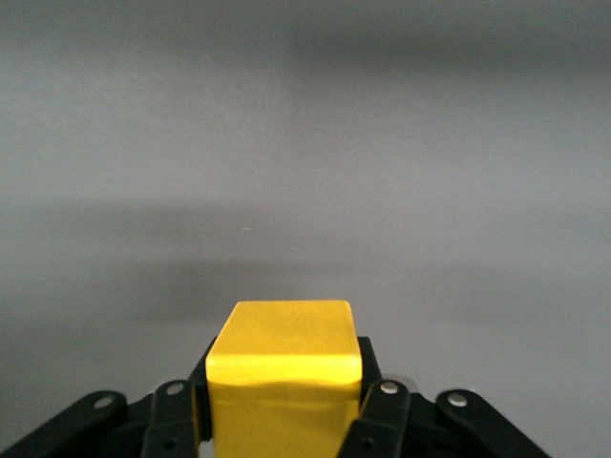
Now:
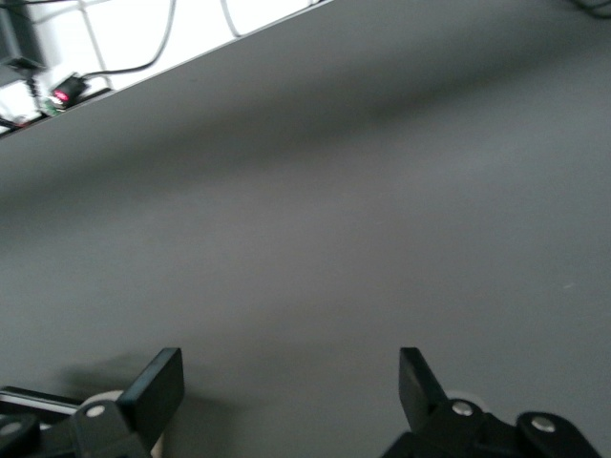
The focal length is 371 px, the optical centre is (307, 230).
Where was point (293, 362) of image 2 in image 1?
[63, 396]
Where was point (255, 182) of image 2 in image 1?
[60, 91]
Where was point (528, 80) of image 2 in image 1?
[549, 93]
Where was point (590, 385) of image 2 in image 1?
out of view
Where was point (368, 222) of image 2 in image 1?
[238, 225]
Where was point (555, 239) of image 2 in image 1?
[488, 330]
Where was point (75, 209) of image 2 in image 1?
out of view
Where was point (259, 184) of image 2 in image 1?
[67, 97]
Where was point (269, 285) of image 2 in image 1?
[49, 274]
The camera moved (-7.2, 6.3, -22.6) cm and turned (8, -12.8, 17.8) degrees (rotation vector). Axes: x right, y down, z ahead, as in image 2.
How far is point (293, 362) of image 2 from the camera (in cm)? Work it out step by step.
Match in image 1: (63, 396)
Lens distortion: small
Without the rotation = (63, 396) rotated by (-8, 12.8, -17.8) degrees = (218, 497)
Disparity in y = 497 - 362 = 135 px
Pixels from centre = 497 - 230 = 267 px
Depth = (focal length * move down - pixels from centre * move ahead) / disparity = (371 * 6.3 - 267 * (-22.6)) / 135 = (2337.3 - (-6034.2)) / 135 = 8371.5 / 135 = 62.0 cm
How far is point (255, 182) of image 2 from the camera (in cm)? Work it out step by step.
Match in image 1: (60, 91)
Lens distortion: small
Without the rotation = (60, 91) rotated by (-8, 12.8, -17.8) degrees = (151, 217)
Disparity in x = 151 - 255 = -104 px
Pixels from centre = 151 - 307 = -156 px
Depth = (focal length * move right - pixels from centre * move ahead) / disparity = (371 * (-7.2) - (-156) * (-22.6)) / (-104) = (-2671.2 - 3525.6) / (-104) = -6196.8 / (-104) = 59.6 cm
